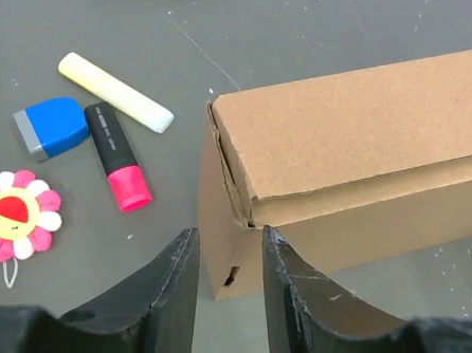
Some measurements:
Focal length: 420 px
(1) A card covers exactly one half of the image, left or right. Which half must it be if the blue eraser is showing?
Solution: right
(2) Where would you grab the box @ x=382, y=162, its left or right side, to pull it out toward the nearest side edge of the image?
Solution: right
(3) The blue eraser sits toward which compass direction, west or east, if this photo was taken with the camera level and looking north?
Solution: west
